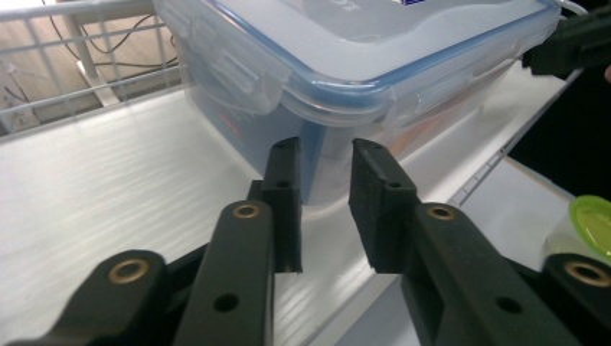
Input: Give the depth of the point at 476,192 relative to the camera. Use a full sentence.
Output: The picture puts the point at 476,192 at a depth of 0.453 metres.
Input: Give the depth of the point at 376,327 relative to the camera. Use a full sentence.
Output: The picture puts the point at 376,327 at a depth of 0.306 metres.
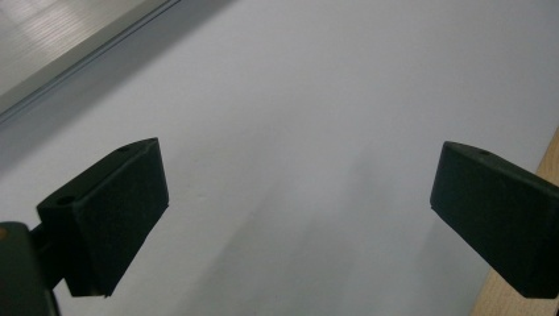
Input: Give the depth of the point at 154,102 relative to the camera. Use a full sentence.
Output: The picture puts the point at 154,102 at a depth of 0.183 metres.
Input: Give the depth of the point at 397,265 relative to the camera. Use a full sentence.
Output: The picture puts the point at 397,265 at a depth of 0.123 metres.
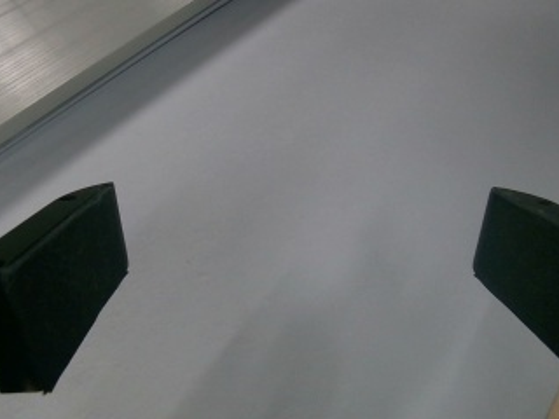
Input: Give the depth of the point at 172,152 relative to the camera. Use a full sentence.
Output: The picture puts the point at 172,152 at a depth of 0.199 metres.
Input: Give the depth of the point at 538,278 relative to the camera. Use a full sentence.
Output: The picture puts the point at 538,278 at a depth of 0.071 metres.
